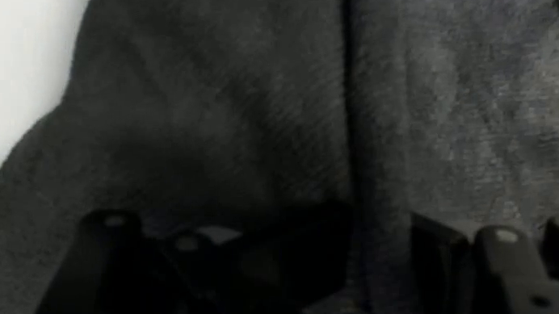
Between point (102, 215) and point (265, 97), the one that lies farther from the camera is point (265, 97).
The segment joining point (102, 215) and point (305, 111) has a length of 58mm.
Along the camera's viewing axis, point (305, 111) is 153mm out.
